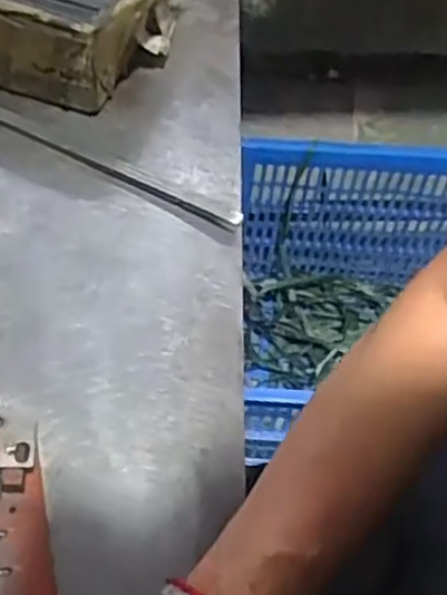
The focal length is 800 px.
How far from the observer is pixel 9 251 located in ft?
1.669

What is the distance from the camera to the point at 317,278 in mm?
1321

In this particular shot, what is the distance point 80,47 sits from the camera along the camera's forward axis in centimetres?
52.8

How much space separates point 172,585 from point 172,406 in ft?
0.458

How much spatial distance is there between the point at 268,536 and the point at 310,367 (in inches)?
36.46

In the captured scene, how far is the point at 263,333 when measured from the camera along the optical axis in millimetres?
1284

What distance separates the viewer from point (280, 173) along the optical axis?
1.176 metres

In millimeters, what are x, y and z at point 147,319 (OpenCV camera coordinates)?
(-47, 14, 492)

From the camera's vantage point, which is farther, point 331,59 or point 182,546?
point 331,59

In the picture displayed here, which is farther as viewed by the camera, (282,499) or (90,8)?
(90,8)

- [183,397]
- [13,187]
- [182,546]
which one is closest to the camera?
[182,546]

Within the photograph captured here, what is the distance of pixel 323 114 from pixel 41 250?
1157 mm

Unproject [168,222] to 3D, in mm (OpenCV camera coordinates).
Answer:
(-36, -48, 532)

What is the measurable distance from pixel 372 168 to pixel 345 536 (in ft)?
2.882

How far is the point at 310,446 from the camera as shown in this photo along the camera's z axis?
350 millimetres

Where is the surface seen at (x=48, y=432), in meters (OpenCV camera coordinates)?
(-0.099, 0.076, 0.440)

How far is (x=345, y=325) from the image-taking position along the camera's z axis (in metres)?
1.293

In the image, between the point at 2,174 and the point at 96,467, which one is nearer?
the point at 96,467

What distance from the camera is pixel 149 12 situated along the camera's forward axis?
1.961ft

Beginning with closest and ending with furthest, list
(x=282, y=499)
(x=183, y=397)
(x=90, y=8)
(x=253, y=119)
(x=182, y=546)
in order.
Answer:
(x=282, y=499) → (x=182, y=546) → (x=183, y=397) → (x=90, y=8) → (x=253, y=119)

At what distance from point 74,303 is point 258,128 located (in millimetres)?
1198

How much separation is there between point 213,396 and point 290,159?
732 millimetres

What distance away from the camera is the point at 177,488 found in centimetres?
43.3
